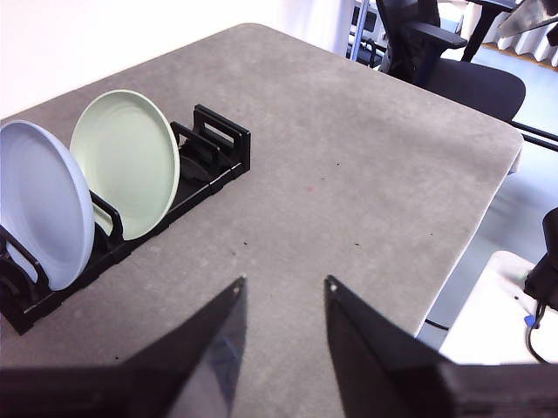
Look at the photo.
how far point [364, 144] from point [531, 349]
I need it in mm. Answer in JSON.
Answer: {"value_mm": 432}
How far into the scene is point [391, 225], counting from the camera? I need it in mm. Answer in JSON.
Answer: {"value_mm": 618}
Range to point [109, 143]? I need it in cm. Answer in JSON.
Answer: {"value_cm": 55.3}
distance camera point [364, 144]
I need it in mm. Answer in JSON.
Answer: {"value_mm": 762}
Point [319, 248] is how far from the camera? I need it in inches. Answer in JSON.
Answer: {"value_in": 22.6}
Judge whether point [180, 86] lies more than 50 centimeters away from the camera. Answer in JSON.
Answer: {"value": true}
